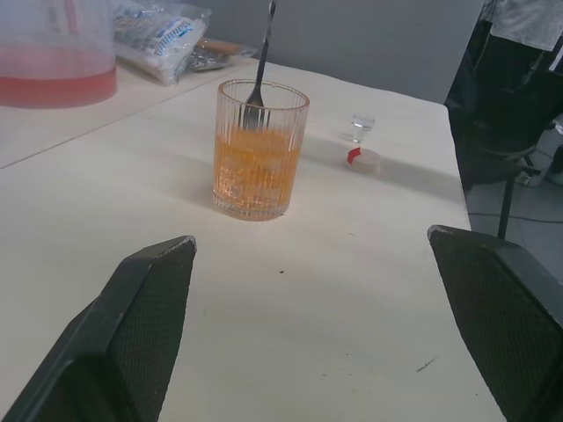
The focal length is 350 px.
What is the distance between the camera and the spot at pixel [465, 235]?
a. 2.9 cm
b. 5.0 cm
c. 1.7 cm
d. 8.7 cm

d

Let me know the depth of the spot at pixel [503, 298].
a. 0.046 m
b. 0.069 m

b

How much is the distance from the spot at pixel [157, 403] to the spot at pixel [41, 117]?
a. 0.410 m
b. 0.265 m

a

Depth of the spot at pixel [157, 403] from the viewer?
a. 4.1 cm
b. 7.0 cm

b

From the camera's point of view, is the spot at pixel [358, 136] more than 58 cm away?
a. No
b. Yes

a

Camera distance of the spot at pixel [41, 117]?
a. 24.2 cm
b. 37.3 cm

b

